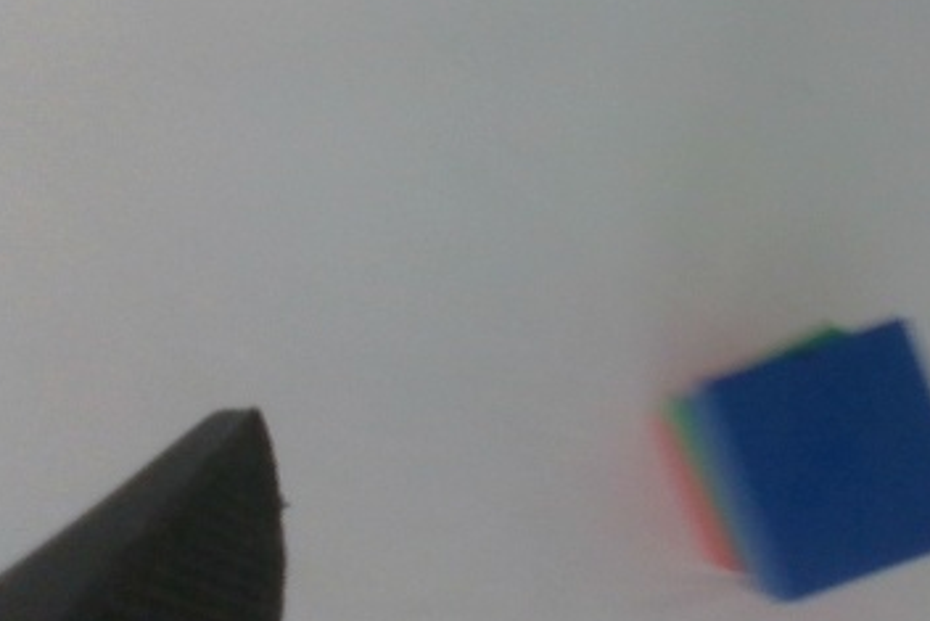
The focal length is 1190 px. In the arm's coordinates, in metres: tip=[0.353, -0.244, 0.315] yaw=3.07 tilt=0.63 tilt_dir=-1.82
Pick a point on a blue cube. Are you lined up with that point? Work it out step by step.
Blue cube: pixel (844, 458)
Spot straight below the gripper: (538, 492)
Gap right in the image ≈ 0.063 m
Gap up in the image ≈ 0.006 m
Image right, in the arm's axes = (cos(yaw), sin(yaw)) = (cos(3.07), sin(3.07)) = (-0.997, 0.072)
Image up, in the arm's axes = (-sin(yaw), cos(yaw)) = (-0.072, -0.997)
Move = gap right × image right + gap up × image up = 0.063 × (-0.997, 0.072) + 0.006 × (-0.072, -0.997) = (-0.063, -0.001) m
Target = tip + move = (0.353, -0.244) + (-0.063, -0.001) = (0.290, -0.245) m
Length of the move = √((-0.063)² + (-0.001)²) = 0.063 m
Lined up (within 0.02 m)? 0.063 ≥ 0.02, so no
